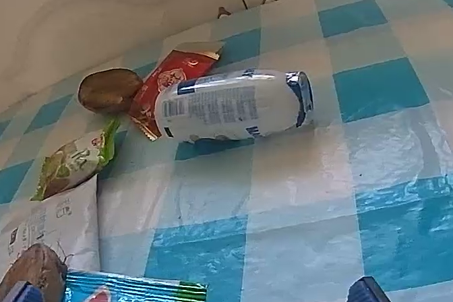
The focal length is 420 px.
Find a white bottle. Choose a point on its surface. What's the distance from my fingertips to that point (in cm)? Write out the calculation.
Where the fingertips would meet: at (203, 287), depth ≈ 12.9 cm
White bottle: at (243, 104), depth ≈ 23.0 cm
Forward = object depth - fingertip depth = 23.0 - 12.9 = 10.1 cm
Right of the fingertips ≈ 2.3 cm
Down from the fingertips ≈ -7.4 cm
Total distance = √(forward² + right² + down²) = √(10.1² + 2.3² + (-7.4)²) = 12.7 cm
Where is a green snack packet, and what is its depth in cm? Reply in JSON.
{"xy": [82, 156], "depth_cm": 29.1}
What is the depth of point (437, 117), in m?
0.202
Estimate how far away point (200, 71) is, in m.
0.312
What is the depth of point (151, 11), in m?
0.437
